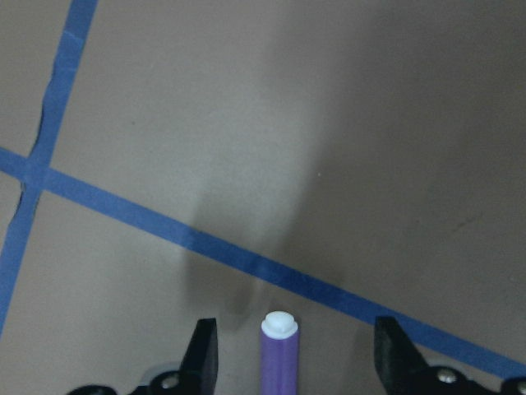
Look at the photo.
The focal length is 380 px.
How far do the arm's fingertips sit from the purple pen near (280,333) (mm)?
7 millimeters.
